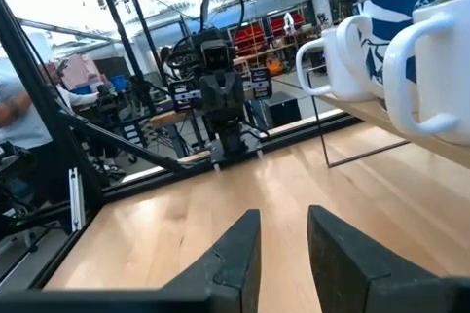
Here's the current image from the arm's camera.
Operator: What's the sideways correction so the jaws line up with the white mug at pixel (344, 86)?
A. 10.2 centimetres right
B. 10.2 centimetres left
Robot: A
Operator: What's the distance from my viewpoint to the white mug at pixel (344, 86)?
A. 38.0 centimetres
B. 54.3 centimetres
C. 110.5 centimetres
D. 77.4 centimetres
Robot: A
